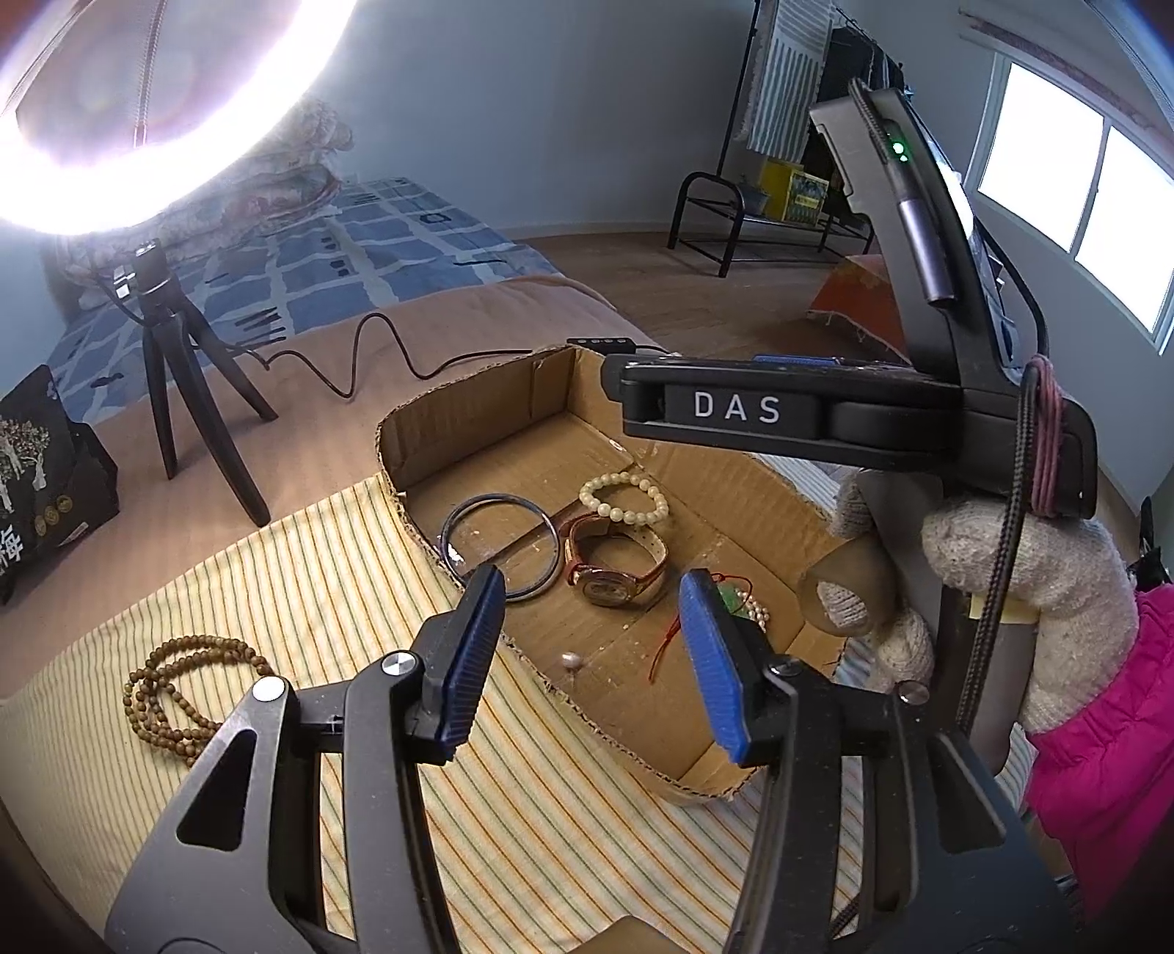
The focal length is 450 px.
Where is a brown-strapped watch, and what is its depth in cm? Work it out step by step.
Position in the image: (609, 588)
Opposite edges: (565, 552), (661, 575)
Size in the image = sqrt((661 - 565)**2 + (575 - 552)**2) = 99 px
Physical size ~ 5.6 cm
Distance = focal length * physical size / size in the image = 450 * 5.6 / 99 = 25.5 cm
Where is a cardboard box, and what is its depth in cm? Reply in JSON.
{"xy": [532, 425], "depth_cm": 34.4}
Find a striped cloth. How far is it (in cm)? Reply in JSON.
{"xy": [552, 846], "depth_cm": 15.4}
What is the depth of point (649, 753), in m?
0.190
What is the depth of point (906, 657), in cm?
10.5
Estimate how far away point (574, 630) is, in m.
0.236
